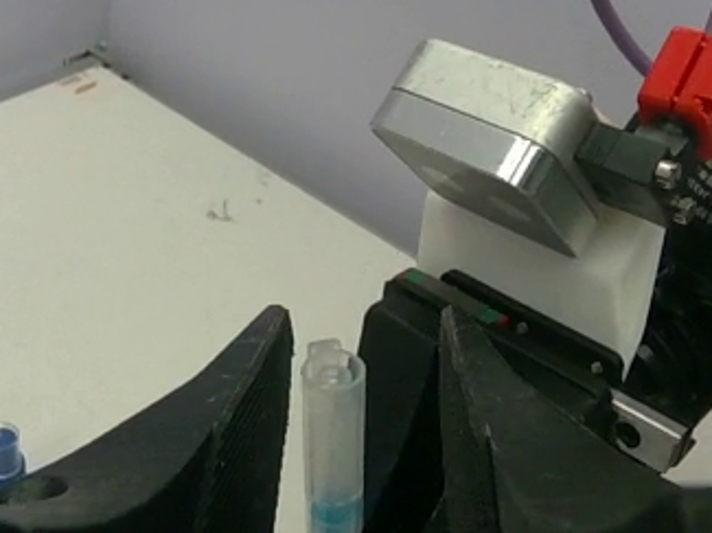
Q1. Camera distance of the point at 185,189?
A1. 841 millimeters

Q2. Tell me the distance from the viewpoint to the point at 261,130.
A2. 945 millimeters

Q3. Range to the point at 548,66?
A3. 736 millimeters

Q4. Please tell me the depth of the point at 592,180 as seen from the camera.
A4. 163 millimeters

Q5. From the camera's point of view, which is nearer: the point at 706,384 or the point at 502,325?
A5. the point at 502,325

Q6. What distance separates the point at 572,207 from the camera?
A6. 167 millimeters

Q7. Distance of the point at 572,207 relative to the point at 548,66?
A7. 606 millimeters

